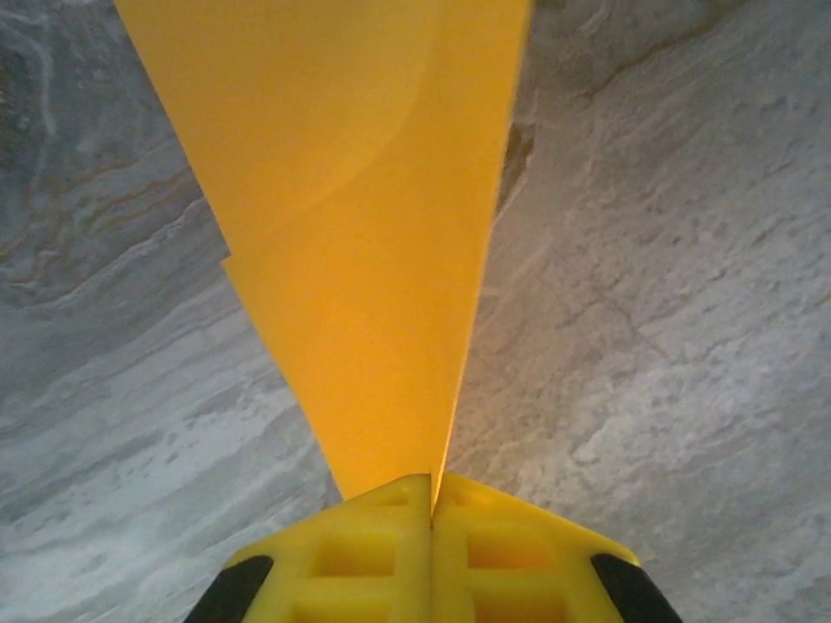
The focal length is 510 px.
Question: Tell me whether the folded paper at 365,234 sits left of the fingers.
Answer: yes

Question: What is the vertical displacement of the folded paper at 365,234 from the gripper axis in the gripper frame?
Answer: up: 1.6 inches

Question: Along the direction of approach, how far does the folded paper at 365,234 lie ahead of the tips?
Answer: 1.2 inches

